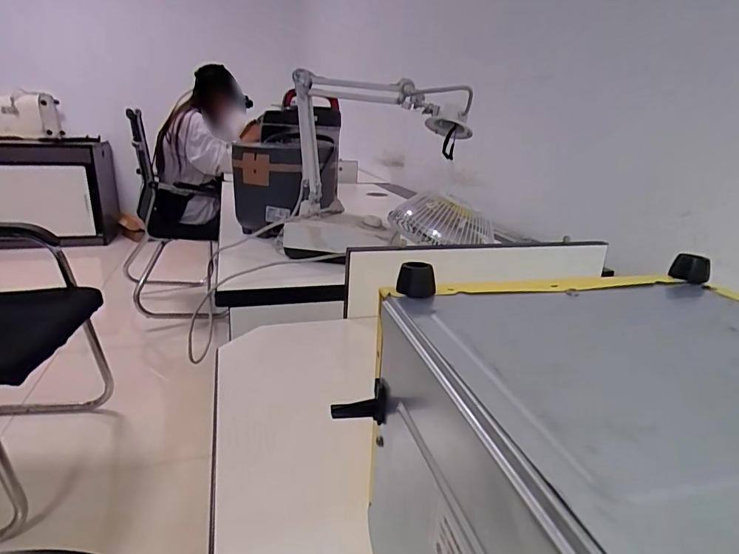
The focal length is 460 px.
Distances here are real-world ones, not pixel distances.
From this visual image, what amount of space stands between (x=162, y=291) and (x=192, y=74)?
1.226m

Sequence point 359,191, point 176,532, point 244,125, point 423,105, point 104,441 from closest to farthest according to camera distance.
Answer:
point 423,105
point 176,532
point 104,441
point 359,191
point 244,125

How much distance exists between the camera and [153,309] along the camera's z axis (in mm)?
2459

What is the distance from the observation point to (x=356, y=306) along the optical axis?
584 mm

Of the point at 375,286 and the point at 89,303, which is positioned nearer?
the point at 375,286

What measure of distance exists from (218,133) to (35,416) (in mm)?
1587

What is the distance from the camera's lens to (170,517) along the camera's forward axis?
131.7 cm

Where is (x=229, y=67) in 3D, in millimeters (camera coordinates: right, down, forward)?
(-682, -1021, 2221)

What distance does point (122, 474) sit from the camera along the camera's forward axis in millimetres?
1406

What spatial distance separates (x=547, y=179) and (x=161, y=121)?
213.3cm

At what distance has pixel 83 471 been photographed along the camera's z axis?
4.694 ft

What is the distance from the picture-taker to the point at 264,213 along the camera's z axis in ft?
3.096

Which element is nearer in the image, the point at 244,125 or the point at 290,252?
the point at 290,252

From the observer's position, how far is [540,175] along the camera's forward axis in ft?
4.553

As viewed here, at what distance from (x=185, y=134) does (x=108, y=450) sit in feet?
4.639

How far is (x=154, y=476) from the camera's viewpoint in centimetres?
139.6

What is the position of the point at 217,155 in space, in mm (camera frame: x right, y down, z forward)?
(-703, -563, 2110)

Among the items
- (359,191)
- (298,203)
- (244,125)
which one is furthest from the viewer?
(244,125)

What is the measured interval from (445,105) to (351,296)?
36.5 cm

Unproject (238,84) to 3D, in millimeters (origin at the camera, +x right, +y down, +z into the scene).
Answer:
(-633, -928, 2199)

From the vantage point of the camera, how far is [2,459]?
1.075m

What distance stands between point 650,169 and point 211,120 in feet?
6.743

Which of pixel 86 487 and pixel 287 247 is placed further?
pixel 86 487
